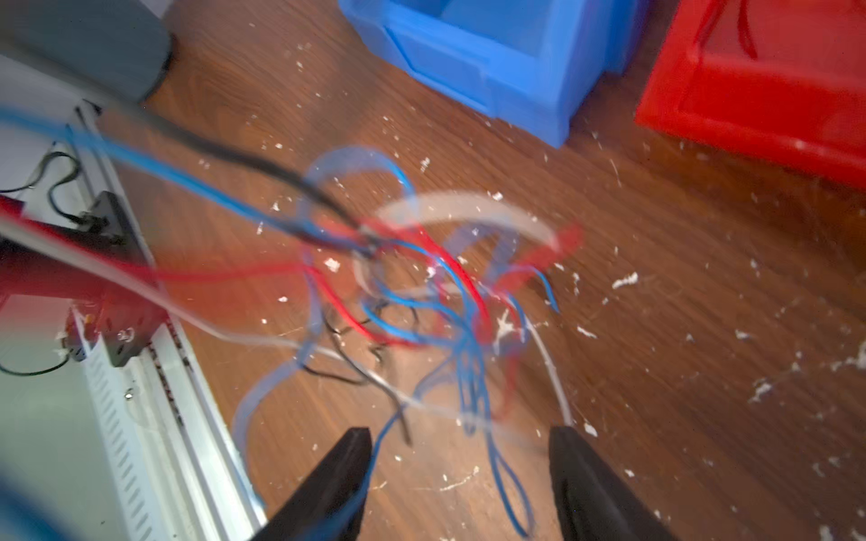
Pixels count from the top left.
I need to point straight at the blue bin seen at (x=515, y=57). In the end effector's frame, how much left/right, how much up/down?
right by 1.2 inches; up by 4.3 inches
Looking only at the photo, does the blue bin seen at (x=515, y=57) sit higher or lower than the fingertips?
higher
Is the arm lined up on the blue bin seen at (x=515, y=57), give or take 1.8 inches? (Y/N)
N
